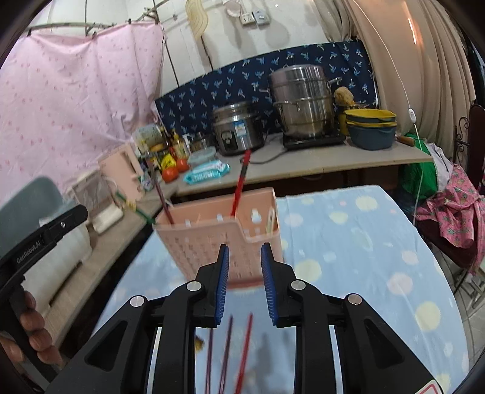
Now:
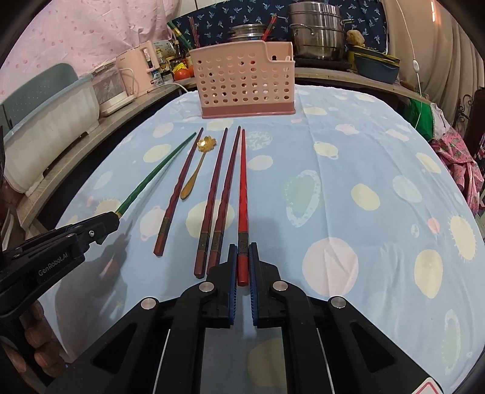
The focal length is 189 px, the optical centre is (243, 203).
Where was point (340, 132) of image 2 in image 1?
hidden
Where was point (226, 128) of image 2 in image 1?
hidden
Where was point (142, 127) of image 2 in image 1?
[131, 277]
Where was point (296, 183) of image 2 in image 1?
out of view
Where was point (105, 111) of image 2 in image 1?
[96, 230]
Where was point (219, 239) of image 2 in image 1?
out of view
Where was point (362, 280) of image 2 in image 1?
out of view
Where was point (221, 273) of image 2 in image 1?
on the gripper
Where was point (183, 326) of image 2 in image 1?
on the gripper
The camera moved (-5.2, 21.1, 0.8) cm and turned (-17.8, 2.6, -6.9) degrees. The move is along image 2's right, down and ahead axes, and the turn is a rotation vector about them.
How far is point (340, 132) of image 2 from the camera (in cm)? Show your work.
In image 1: hidden, so can't triangulate
Estimated depth ≈ 24.7 cm
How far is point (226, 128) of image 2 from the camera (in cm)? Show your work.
In image 1: hidden, so can't triangulate
Estimated depth ≈ 29.0 cm
